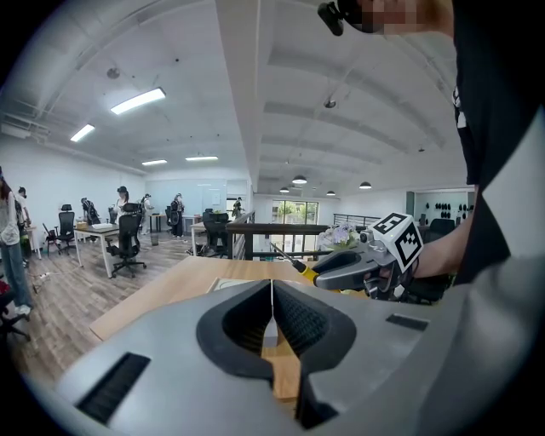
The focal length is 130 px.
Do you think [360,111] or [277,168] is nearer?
[360,111]

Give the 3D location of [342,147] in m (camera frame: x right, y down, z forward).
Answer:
(2.736, -2.751, 4.253)

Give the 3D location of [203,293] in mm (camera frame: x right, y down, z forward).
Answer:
(-313, 340, 498)

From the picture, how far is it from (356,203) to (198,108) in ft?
25.536

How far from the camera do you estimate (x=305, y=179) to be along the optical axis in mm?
4475

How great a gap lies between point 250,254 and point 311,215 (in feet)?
21.020

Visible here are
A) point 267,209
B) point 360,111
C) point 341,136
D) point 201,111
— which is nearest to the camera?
point 360,111

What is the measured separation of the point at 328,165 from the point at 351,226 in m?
6.218

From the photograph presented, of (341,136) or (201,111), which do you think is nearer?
(201,111)

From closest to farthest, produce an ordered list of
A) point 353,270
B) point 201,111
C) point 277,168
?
point 353,270 < point 201,111 < point 277,168

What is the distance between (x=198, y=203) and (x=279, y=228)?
207.63 inches

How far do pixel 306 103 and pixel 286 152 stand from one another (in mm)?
2423

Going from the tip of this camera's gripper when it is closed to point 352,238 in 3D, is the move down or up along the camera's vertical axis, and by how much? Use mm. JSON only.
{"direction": "down", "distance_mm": 34}

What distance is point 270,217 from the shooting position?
21.631 ft

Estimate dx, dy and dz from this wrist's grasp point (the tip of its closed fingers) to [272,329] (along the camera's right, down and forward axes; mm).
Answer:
(-5, 284, 212)

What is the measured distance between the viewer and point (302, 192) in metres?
6.656

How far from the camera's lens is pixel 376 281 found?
17.6cm

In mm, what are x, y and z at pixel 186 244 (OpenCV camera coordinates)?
(-2610, 805, 3503)

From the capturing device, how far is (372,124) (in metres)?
2.759

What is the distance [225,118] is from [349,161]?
208.62 inches

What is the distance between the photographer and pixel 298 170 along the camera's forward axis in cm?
589.6

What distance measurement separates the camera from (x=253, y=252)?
3.280 feet

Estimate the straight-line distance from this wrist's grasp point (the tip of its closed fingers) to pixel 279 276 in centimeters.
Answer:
66.9

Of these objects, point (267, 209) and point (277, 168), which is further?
point (267, 209)

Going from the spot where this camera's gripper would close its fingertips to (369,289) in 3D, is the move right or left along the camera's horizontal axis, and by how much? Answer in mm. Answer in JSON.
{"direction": "right", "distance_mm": 168}

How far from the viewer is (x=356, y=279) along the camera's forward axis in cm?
16.7

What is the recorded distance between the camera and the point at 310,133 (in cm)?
369.0
